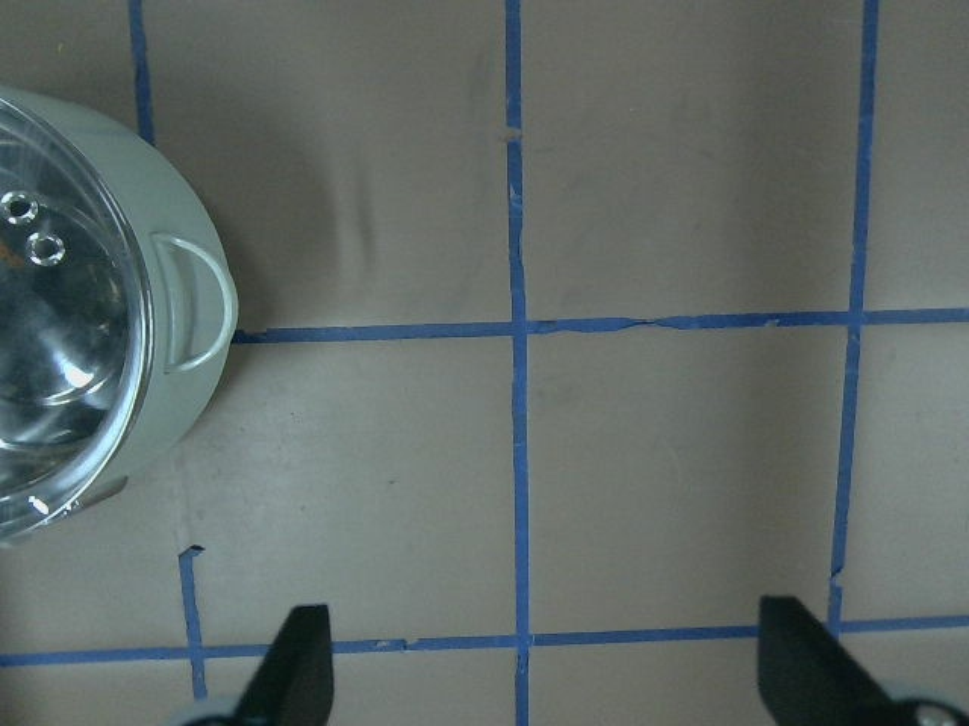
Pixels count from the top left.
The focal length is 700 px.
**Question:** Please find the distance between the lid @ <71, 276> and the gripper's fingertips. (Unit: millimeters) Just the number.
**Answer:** 401

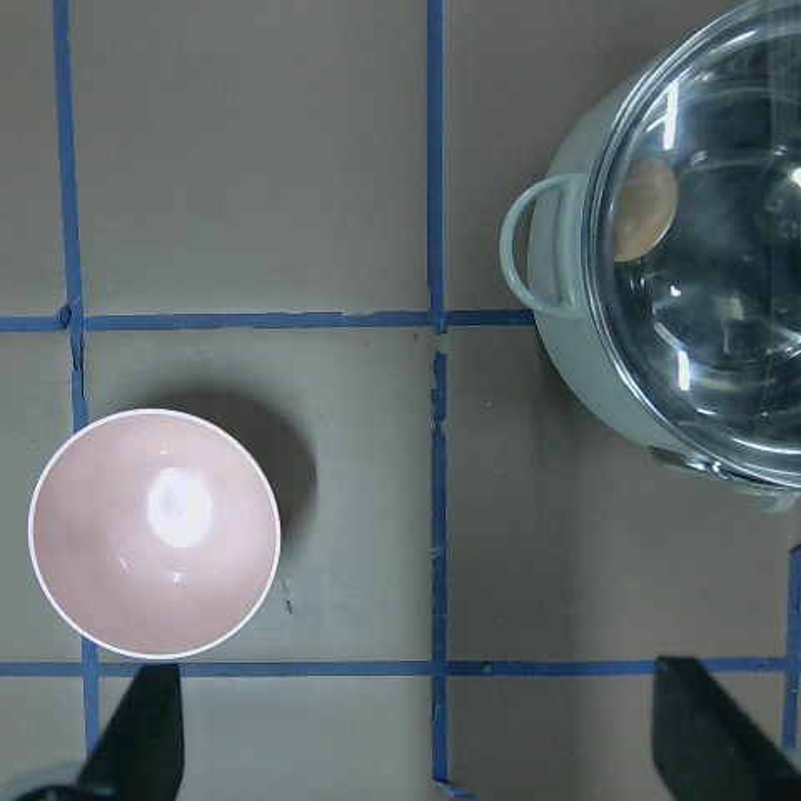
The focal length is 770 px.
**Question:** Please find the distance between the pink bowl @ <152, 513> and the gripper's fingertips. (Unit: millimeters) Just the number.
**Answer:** 383

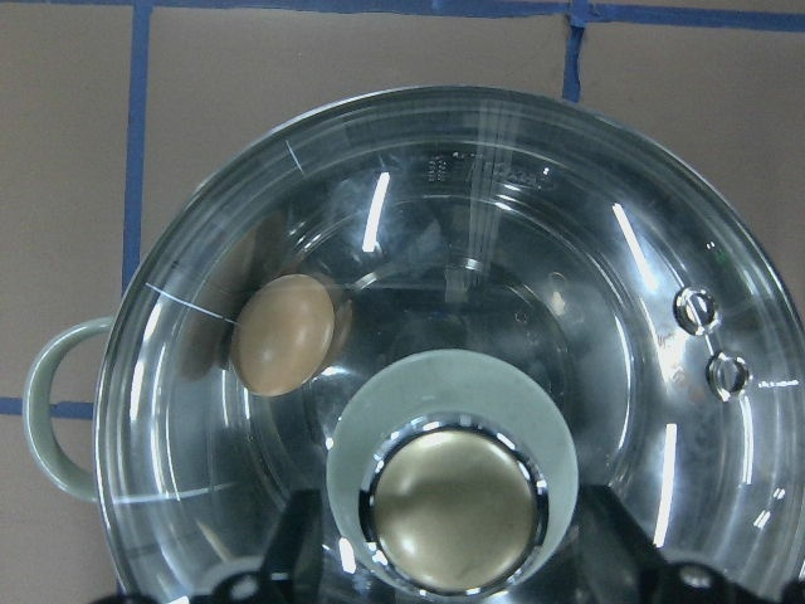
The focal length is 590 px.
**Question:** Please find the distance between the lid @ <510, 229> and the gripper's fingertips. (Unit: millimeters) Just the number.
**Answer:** 144

